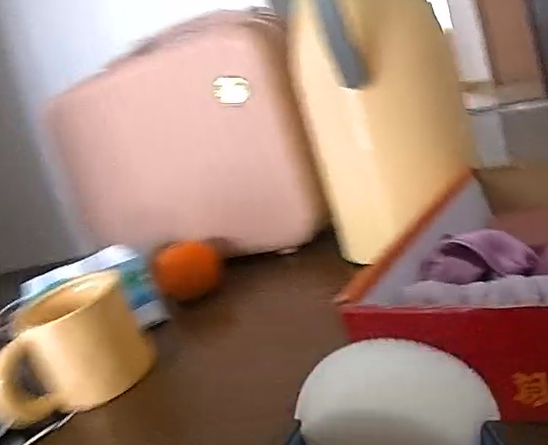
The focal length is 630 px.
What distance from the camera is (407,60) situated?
0.478 metres

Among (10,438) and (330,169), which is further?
(330,169)

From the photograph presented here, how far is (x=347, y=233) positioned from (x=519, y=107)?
174.13 inches

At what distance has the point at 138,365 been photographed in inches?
19.22

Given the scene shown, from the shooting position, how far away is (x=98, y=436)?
0.425 m

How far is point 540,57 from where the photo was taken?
14.294 feet

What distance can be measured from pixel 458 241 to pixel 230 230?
12.63 inches

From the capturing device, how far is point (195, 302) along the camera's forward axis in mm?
605

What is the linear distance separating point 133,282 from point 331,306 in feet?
0.638

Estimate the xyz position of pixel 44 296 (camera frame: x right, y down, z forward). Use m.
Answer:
(-0.202, 0.060, 0.523)

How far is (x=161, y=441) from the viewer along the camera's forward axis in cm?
39.2

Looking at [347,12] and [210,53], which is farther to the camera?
[210,53]

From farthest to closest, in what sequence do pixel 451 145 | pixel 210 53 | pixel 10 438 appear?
pixel 210 53 → pixel 451 145 → pixel 10 438

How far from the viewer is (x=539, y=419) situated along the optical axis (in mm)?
279

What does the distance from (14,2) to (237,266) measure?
3.540m

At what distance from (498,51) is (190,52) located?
466.2 centimetres

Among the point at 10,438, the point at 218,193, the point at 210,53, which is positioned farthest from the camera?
the point at 218,193

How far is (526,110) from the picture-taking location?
4363 mm

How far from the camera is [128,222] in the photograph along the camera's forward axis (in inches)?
27.38

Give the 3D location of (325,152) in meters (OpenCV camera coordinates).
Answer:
(0.043, -0.060, 0.537)

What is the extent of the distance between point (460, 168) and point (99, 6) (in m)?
3.151

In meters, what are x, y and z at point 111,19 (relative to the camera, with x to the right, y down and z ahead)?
(-0.906, -1.094, 3.213)

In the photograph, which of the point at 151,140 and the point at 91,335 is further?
the point at 151,140
